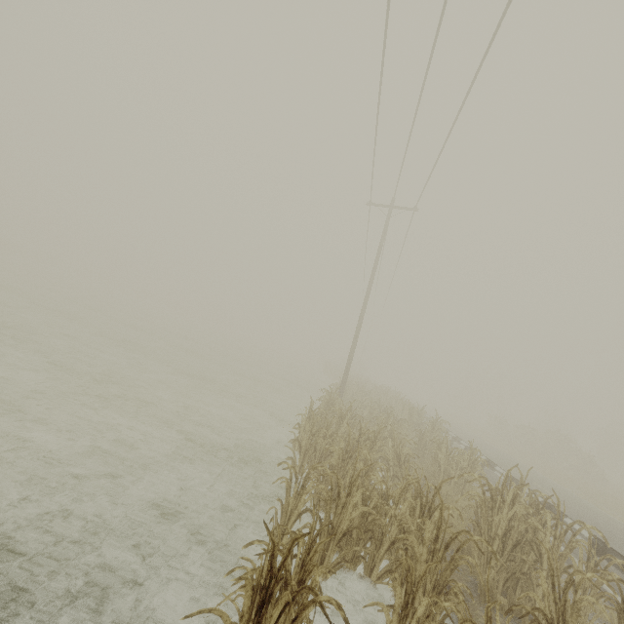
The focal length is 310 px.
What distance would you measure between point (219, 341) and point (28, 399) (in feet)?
99.7

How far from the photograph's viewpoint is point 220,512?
5.46 meters

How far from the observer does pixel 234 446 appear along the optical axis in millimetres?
8477

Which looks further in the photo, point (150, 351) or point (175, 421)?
point (150, 351)

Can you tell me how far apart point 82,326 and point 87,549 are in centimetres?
1737

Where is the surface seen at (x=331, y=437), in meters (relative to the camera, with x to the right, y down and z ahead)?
(0.50, 3.15, 7.84)

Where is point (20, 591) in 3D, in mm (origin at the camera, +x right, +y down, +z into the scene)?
(-2915, 2798, 3125)

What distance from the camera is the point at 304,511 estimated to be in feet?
15.7

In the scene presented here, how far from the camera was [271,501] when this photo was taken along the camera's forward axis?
638cm

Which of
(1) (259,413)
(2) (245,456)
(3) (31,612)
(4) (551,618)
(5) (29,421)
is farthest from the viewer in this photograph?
(1) (259,413)

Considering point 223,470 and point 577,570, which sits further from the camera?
point 223,470

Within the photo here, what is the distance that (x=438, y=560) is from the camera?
3.75 m

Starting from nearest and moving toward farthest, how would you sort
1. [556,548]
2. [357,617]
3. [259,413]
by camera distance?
[357,617] → [556,548] → [259,413]

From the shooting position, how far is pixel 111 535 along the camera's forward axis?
4.17m

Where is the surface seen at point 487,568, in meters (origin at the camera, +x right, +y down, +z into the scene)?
(2.85, 4.19, 5.09)

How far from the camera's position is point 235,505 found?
580cm

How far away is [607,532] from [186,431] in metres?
14.5

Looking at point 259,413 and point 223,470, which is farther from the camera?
point 259,413

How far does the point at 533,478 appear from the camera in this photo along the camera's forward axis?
16828mm

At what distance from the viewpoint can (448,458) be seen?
29.2 ft
